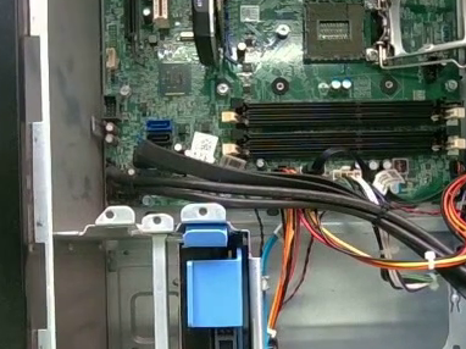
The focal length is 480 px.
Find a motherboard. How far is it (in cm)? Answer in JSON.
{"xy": [240, 64], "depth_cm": 32.9}
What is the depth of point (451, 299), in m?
0.29
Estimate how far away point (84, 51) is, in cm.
29.7
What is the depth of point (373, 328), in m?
0.35
